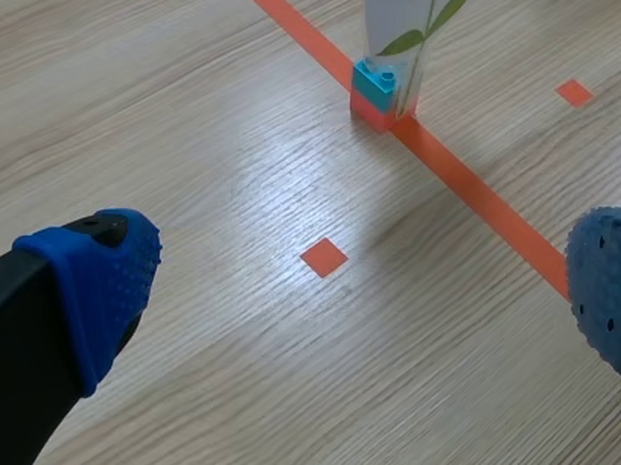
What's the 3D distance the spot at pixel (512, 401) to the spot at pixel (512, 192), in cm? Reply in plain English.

Just about 12.9 cm.

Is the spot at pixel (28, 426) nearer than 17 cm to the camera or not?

Yes.

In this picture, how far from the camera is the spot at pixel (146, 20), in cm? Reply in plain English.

It's roughly 44.4 cm from the lens.

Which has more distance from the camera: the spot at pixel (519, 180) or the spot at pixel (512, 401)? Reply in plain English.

That's the spot at pixel (519, 180).

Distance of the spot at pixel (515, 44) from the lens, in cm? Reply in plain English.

About 42.9 cm.

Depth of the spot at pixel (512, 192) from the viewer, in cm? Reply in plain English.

Roughly 36.8 cm from the viewpoint.

